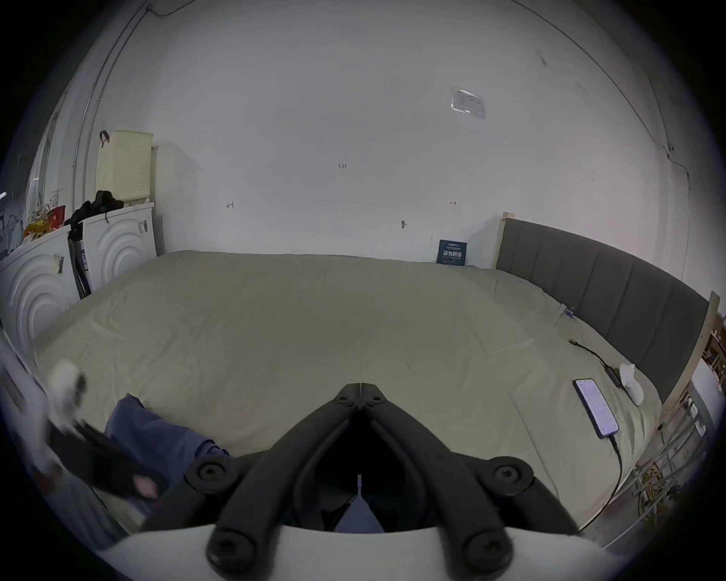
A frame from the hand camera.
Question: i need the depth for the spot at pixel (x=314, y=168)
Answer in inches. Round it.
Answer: 38

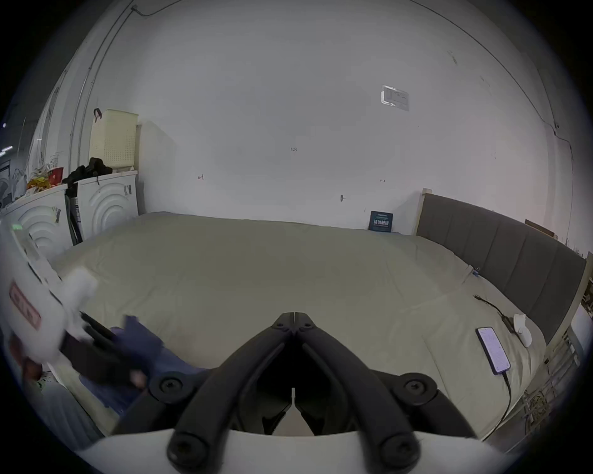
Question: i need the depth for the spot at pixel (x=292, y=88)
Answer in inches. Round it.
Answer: 35

